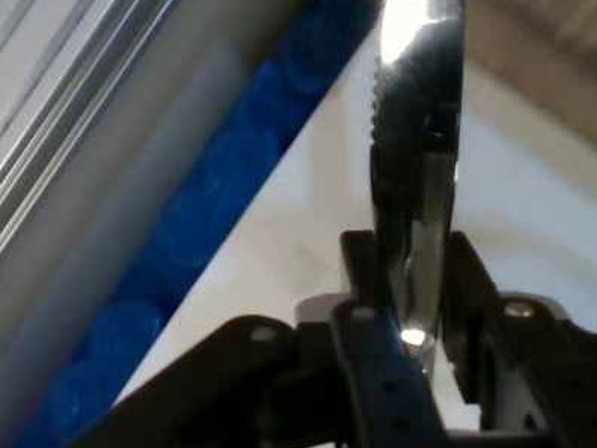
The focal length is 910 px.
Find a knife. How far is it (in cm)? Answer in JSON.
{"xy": [424, 8], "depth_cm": 14.1}
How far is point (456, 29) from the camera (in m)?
0.139
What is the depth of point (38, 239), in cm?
63.9
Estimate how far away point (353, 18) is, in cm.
63.1
